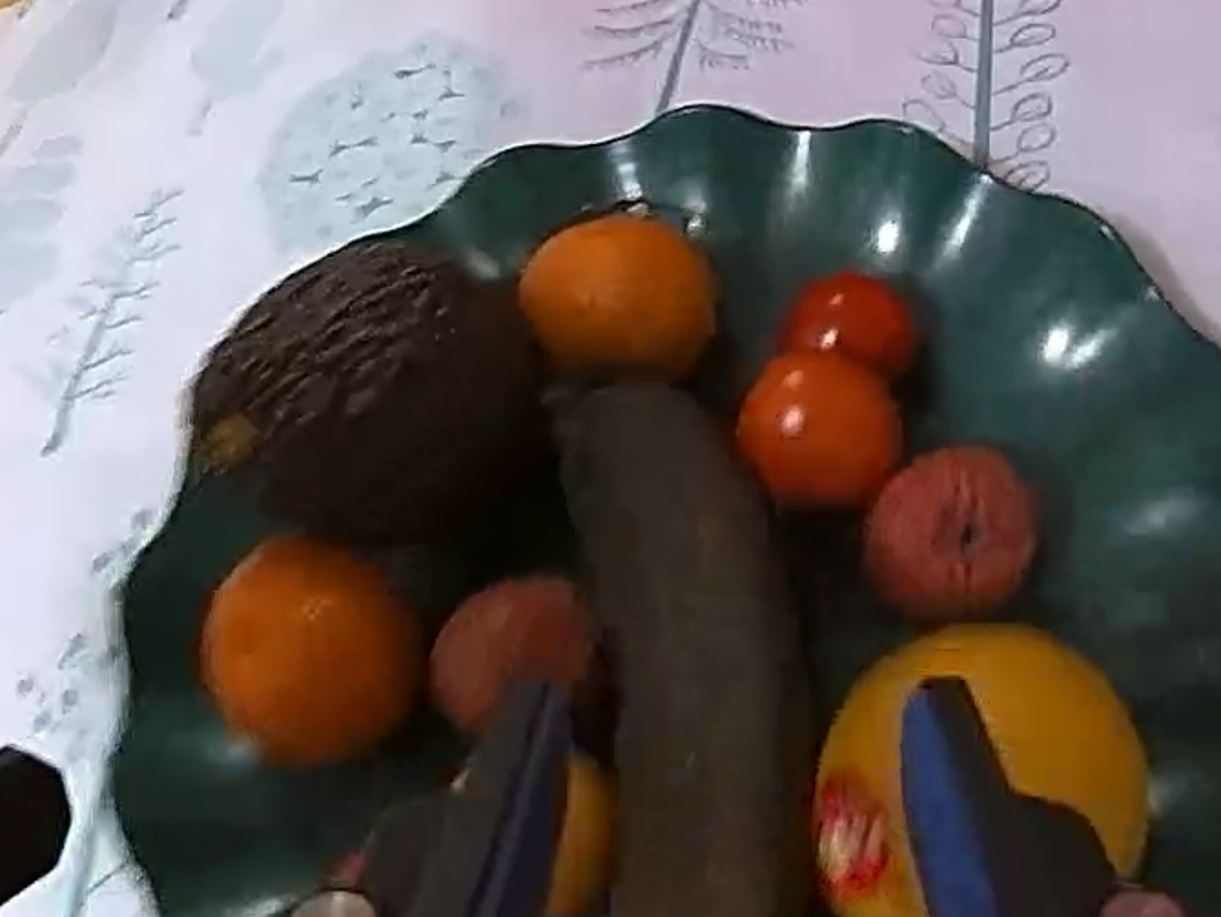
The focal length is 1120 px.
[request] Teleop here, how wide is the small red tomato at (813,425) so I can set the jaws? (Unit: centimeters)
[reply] about 3.0 centimeters
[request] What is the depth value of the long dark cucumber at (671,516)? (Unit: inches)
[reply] about 7.6 inches
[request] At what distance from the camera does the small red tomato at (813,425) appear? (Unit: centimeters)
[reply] about 19.9 centimeters
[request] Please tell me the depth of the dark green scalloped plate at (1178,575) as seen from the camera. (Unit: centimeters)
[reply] about 18.9 centimeters
